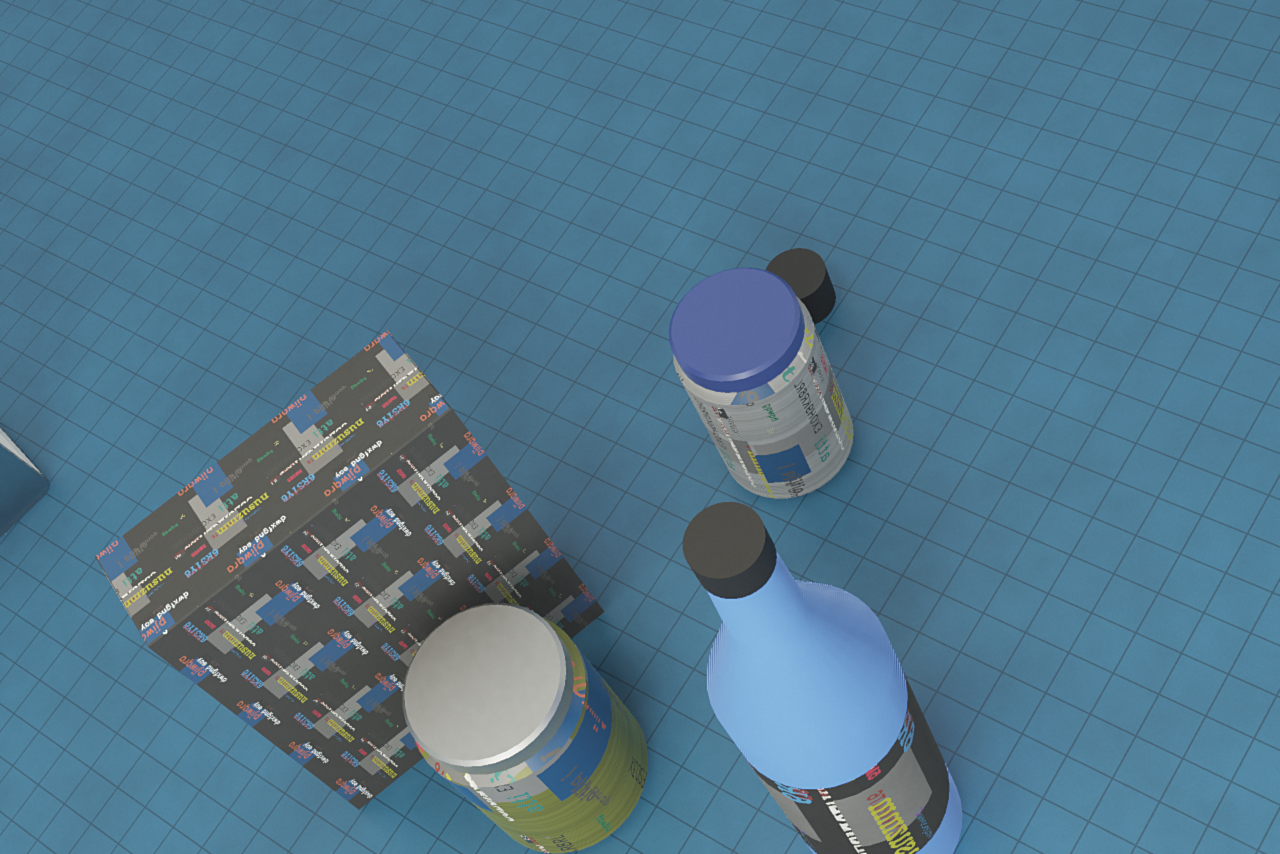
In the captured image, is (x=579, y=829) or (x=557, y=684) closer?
(x=557, y=684)

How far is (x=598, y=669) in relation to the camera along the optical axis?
965 millimetres

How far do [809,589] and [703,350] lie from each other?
22.6cm

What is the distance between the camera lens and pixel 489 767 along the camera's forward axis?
0.819 m

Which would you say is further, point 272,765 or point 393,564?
point 272,765

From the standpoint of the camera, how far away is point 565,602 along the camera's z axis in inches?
37.51

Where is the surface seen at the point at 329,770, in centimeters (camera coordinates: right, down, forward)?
(-15.9, 17.6, 92.5)

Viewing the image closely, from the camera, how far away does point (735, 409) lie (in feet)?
2.952

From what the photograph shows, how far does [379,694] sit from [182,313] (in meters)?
0.391

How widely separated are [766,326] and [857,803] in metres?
0.249

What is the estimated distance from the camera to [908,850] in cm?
81.5

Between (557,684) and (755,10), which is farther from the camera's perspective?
(755,10)

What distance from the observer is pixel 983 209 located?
40.97 inches

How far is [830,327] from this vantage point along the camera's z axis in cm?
103.1

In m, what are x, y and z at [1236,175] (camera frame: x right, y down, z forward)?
(0.330, -0.139, 1.001)

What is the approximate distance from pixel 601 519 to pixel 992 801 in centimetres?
27.2

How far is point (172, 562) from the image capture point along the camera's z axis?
31.73 inches
